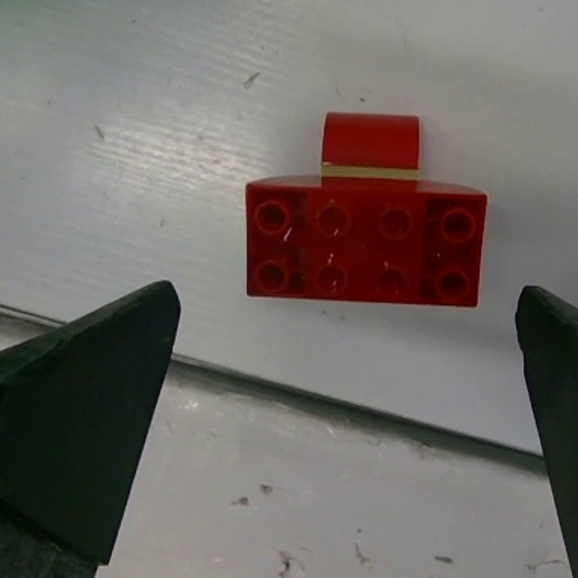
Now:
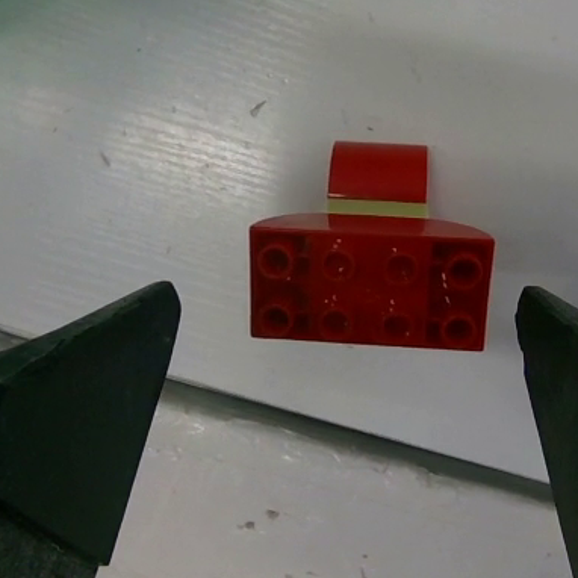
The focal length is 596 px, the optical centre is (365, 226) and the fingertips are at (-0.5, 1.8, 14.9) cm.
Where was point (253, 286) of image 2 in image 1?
[249, 243]
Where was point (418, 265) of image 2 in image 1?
[412, 220]
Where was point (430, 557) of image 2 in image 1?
[424, 530]
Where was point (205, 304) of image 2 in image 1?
[200, 278]
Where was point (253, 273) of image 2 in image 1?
[249, 229]
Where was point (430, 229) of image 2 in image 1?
[423, 187]
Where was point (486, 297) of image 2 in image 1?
[479, 251]
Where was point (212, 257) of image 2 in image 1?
[207, 230]
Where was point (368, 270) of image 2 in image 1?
[363, 225]
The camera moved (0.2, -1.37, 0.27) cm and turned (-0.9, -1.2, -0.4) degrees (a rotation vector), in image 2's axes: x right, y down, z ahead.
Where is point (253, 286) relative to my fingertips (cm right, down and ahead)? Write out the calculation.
In image 1: (249, 243)
Lens distortion: small
Without the rotation = (249, 243) rotated by (0.9, 1.2, 0.4) degrees = (262, 233)
Disparity in y = 233 − 286 = -53 px
Pixels from centre = 233 − 226 = 7 px
Depth = (focal length × move down − pixels from centre × move ahead) ÷ disparity = (596 × (-1.37) − 7 × 0.27) ÷ (-53) = (-816.52 − 1.89) ÷ (-53) = -818.41 ÷ (-53) = 15.4 cm
Right of the camera = (x − centre x) × depth ÷ focal length = (253 − 365) × 15.4 ÷ 596 = -2.9 cm
Down from the camera = (y − centre y) × depth ÷ focal length = (286 − 226) × 15.4 ÷ 596 = 1.6 cm
From the fingertips = (right, down, depth) − fingertips = (-2.9, 1.6, 15.4) − (-0.5, 1.8, 14.9) = (-2.4, -0.2, 0.5) cm
Between the fingers? maybe
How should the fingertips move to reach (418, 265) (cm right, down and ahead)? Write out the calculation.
In image 1: (412, 220)
Lens distortion: small
Without the rotation = (412, 220) rotated by (0.9, 1.2, 0.4) degrees = (425, 211)
Disparity in y = 211 − 265 = -54 px
Pixels from centre = 211 − 226 = -15 px
Depth = (focal length × move down − pixels from centre × move ahead) ÷ disparity = (596 × (-1.37) − (-15) × 0.27) ÷ (-54) = (-816.52 − (-4.05)) ÷ (-54) = -812.47 ÷ (-54) = 15.0 cm
Right of the camera = (x − centre x) × depth ÷ focal length = (418 − 365) × 15.0 ÷ 596 = 1.3 cm
Down from the camera = (y − centre y) × depth ÷ focal length = (265 − 226) × 15.0 ÷ 596 = 1.0 cm
From the fingertips = (right, down, depth) − fingertips = (1.3, 1.0, 15.0) − (-0.5, 1.8, 14.9) = (1.8, -0.8, 0.1) cm
Between the fingers? maybe
